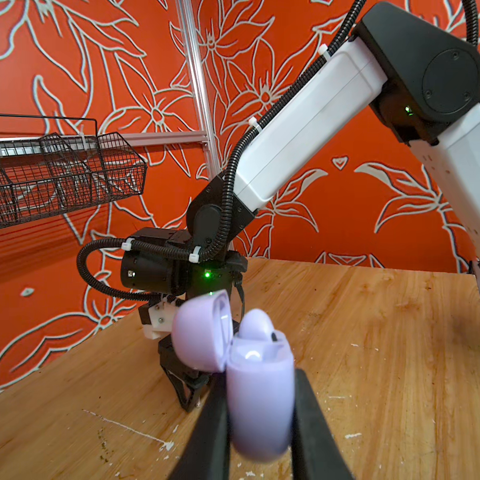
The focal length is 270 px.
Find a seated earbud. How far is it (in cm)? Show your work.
Location: (257, 328)
Endpoints: (241, 322), (273, 327)
Span in pixels = √((273 − 241)² + (327 − 322)²) = 32 px
Physical span ≈ 1.1 cm
Distance from the camera = focal length × physical span / span in pixels = 270 × 1.1 / 32 = 9.3 cm
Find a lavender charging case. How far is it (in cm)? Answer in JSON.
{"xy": [259, 409], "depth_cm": 7.0}
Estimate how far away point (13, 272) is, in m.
0.51
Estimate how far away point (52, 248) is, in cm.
56.6
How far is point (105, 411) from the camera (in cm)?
39.8
